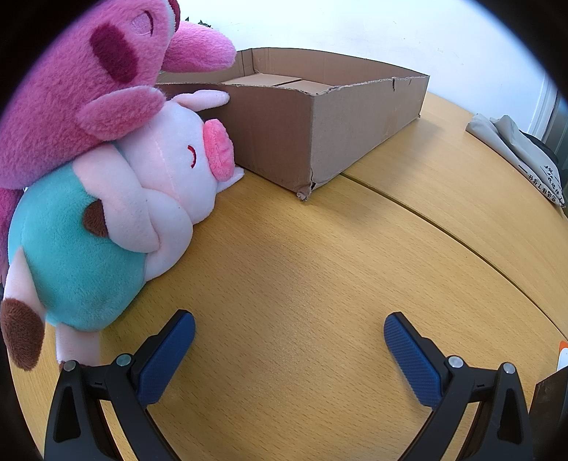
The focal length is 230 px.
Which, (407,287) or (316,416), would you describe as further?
(407,287)

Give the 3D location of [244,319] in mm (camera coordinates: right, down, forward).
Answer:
(-20, 46, 110)

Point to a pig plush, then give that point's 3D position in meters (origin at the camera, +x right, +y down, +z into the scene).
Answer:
(115, 213), at (-0.072, -0.009, 0.077)

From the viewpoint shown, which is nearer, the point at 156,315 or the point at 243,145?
the point at 156,315

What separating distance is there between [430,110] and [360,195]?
16.39 inches

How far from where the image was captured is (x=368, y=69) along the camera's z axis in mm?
315

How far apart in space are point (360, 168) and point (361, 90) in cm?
7.8

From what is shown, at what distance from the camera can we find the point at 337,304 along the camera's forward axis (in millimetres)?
114

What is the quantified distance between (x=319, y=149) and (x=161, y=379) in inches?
5.95

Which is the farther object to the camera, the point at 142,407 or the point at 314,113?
the point at 314,113

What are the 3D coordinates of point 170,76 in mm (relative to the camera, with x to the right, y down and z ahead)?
(-229, -316, 337)

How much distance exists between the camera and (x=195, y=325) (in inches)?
4.17

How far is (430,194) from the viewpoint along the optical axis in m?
0.174

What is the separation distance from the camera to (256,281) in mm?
124

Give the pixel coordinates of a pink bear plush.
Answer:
[82, 88]

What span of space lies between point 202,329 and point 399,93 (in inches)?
10.73

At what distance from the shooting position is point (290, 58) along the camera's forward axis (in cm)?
40.3

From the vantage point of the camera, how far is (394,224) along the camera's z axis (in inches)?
5.90

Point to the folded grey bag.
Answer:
[525, 154]

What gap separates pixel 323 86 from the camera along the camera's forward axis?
1.268 feet

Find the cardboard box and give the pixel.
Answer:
[323, 114]
